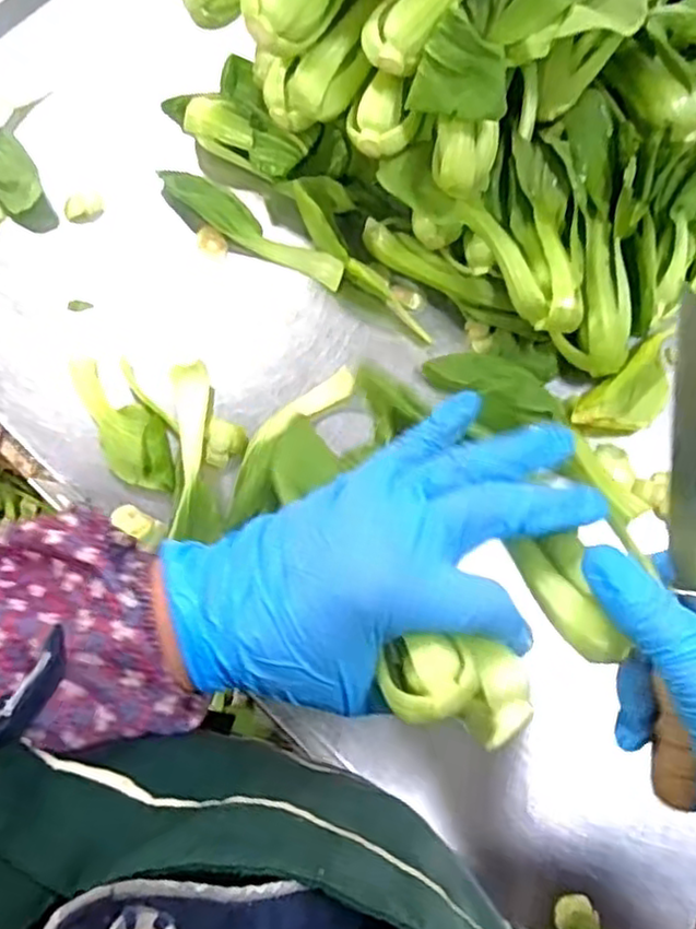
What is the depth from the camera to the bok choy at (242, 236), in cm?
52.9
